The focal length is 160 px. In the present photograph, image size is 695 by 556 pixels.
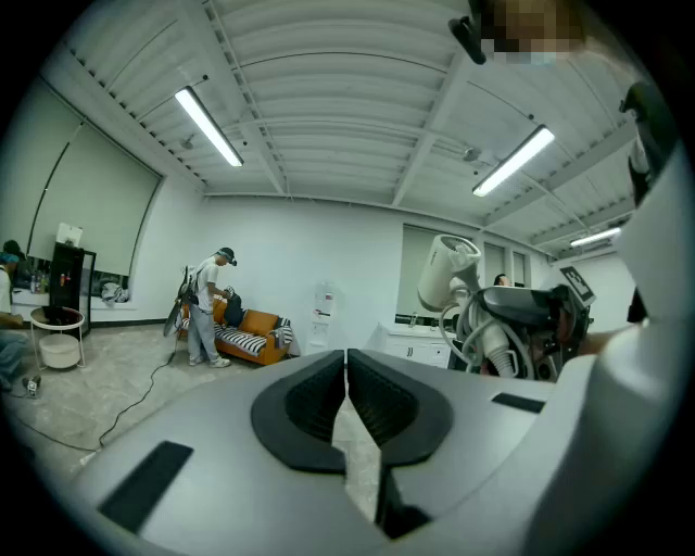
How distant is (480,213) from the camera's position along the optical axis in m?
2.347

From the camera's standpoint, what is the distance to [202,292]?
4.525 feet

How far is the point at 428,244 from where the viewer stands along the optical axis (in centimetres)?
263.2

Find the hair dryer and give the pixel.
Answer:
(449,273)

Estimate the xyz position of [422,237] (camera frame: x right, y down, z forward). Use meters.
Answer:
(1.369, -0.602, 2.651)

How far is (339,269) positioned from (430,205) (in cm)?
186.8

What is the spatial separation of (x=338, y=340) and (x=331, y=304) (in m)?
0.601

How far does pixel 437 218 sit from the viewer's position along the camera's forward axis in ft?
8.627

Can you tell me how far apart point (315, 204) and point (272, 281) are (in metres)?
1.433

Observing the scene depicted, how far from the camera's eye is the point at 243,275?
7.817 ft

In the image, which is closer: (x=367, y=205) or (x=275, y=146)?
(x=275, y=146)

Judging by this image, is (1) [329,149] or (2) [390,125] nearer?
(2) [390,125]

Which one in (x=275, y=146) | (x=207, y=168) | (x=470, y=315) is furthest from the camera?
(x=207, y=168)

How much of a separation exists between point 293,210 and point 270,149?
102.6cm

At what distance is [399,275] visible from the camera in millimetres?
2451

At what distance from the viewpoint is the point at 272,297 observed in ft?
7.695

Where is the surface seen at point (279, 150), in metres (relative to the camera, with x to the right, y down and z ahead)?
(-0.826, -1.557, 1.730)

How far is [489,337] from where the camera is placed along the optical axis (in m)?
0.129
